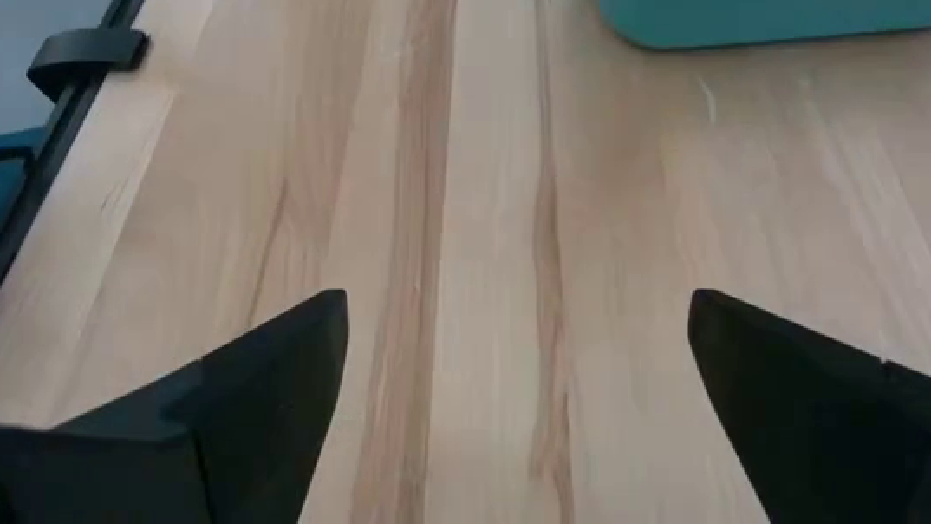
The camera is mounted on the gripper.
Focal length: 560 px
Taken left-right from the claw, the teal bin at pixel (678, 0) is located 8.0 centimeters to the right.
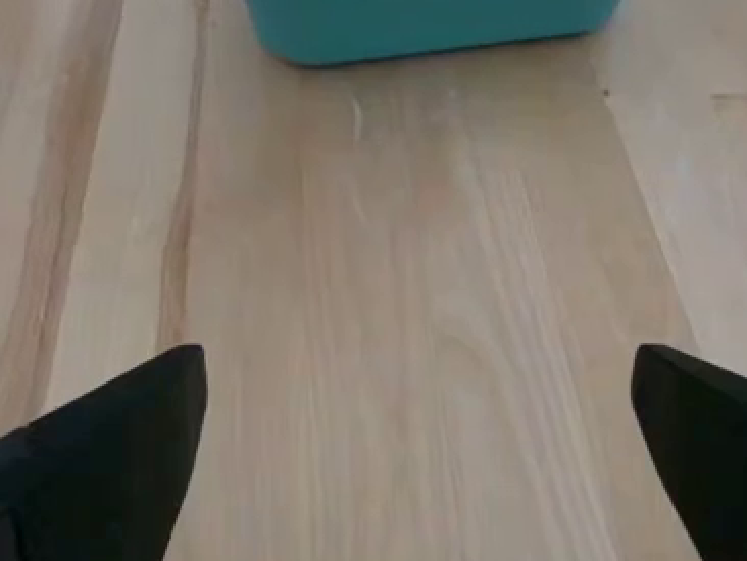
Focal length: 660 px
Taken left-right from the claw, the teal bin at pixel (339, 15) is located 1.8 centimeters to the left.
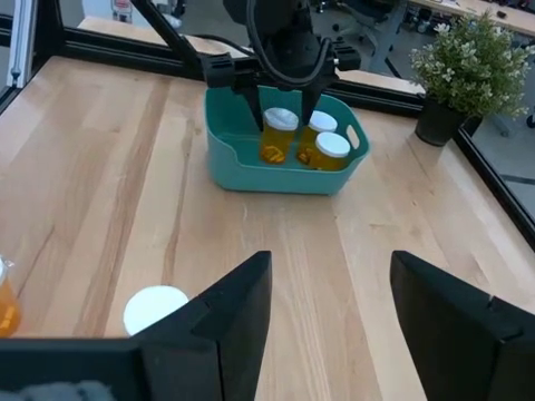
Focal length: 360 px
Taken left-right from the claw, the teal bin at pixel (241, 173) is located 7.5 centimeters to the left.
